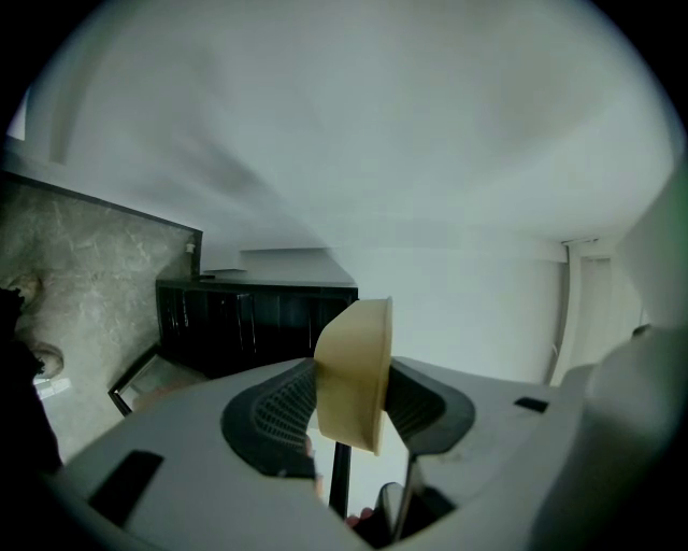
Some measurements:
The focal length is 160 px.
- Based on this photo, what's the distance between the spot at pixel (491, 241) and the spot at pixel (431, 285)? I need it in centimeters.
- 45.2 centimeters.
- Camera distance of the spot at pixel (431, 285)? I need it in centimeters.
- 76.3 centimeters.
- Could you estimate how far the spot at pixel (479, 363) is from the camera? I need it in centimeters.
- 75.0 centimeters.
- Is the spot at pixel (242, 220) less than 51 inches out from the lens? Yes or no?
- Yes.
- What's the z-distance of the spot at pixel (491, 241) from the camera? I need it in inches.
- 28.1 inches.
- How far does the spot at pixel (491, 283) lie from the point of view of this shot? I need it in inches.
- 28.9 inches.
